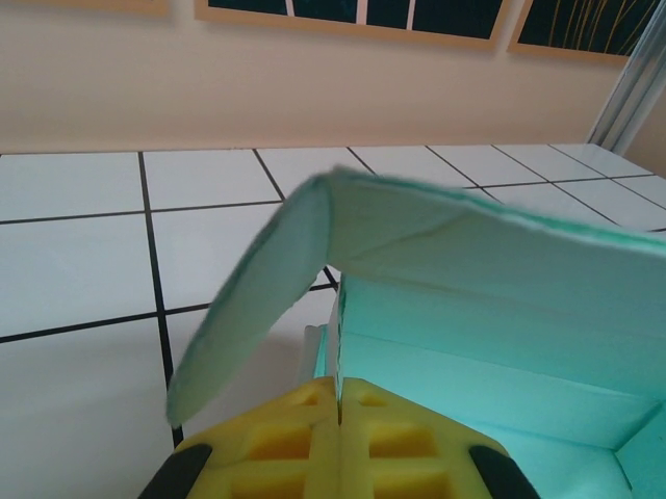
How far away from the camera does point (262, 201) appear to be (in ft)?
1.045

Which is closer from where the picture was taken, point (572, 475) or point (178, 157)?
point (572, 475)

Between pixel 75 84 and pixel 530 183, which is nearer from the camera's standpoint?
pixel 75 84

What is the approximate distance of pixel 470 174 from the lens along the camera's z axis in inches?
16.77

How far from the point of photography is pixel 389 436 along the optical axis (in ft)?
0.235

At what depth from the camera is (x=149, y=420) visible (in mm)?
168

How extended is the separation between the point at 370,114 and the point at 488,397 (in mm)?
357

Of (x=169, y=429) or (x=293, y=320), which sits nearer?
(x=169, y=429)

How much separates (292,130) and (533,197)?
25.2 centimetres

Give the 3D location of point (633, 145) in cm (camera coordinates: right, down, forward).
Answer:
(44.3, -15.7, 59.7)

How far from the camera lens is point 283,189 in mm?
339

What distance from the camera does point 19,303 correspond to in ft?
0.673

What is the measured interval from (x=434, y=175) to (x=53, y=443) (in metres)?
0.361

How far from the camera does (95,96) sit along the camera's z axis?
0.346 m

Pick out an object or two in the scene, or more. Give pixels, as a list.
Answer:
- pale light-blue thin-card paper box (500, 301)

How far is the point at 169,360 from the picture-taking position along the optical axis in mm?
192

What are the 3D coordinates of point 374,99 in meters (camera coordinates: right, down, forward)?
(0.047, -0.166, 0.447)

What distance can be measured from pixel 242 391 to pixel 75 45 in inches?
12.21
